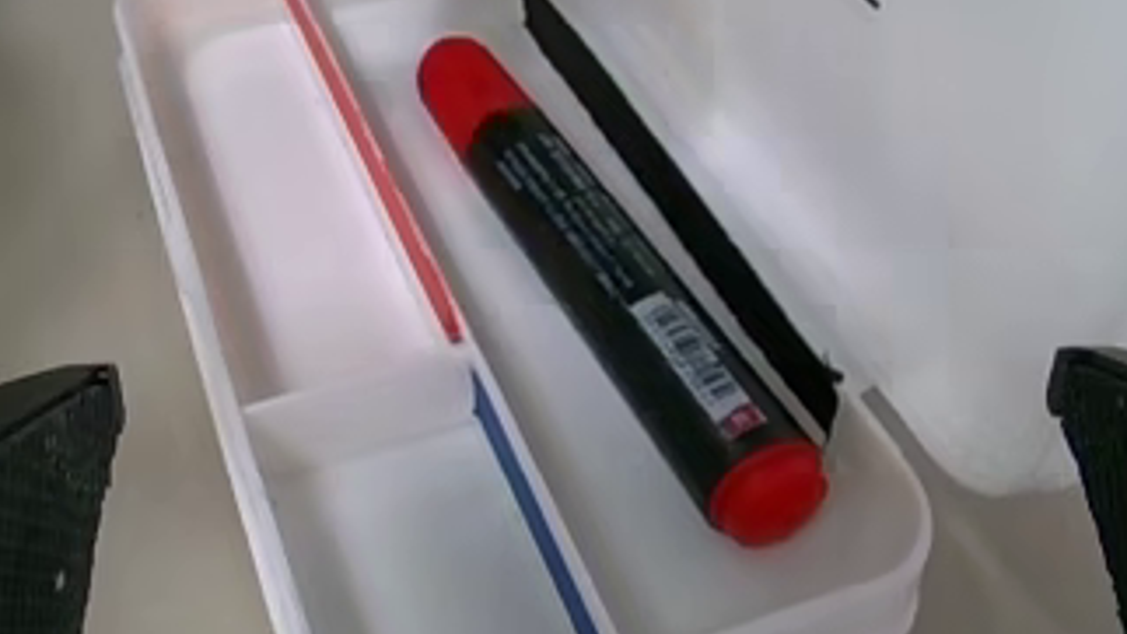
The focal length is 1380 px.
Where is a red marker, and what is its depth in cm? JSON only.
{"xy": [715, 418], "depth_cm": 17.5}
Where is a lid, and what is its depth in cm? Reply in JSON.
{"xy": [978, 8], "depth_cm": 15.7}
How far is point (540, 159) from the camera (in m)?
0.214
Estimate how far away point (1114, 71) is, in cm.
13.9
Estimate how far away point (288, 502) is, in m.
0.186
